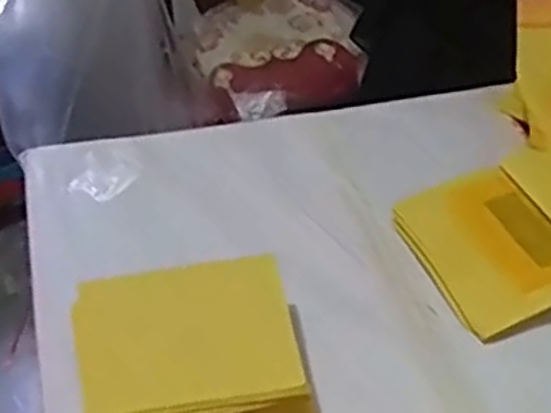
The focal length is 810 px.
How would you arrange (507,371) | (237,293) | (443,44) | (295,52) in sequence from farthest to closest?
(295,52), (443,44), (507,371), (237,293)

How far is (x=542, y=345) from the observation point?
2.271ft

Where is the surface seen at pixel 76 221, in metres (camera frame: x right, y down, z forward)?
(-0.195, 0.014, 0.794)

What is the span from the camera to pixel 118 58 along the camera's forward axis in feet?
4.710

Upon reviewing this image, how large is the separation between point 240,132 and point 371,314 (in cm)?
26.4

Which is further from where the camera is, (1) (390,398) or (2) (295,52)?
(2) (295,52)

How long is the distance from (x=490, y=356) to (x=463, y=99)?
372 millimetres

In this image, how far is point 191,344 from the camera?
1.930 ft

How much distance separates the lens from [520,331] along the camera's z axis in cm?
70.1

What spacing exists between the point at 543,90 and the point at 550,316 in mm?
249

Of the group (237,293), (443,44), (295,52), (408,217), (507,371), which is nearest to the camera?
(237,293)

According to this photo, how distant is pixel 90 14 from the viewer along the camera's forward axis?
1402 millimetres

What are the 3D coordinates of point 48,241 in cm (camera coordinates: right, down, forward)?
(-21.9, 3.3, 78.0)

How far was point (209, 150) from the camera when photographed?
2.757 feet

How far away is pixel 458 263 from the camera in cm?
73.8

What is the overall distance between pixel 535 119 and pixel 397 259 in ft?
0.756

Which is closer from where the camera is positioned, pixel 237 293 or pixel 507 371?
pixel 237 293

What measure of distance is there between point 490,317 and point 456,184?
5.58 inches

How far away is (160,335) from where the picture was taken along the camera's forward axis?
0.594 m

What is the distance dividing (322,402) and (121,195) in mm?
306

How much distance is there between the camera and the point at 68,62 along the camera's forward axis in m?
1.465

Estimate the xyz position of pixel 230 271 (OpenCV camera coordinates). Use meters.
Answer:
(-0.034, 0.049, 0.617)

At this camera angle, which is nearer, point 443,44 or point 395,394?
point 395,394
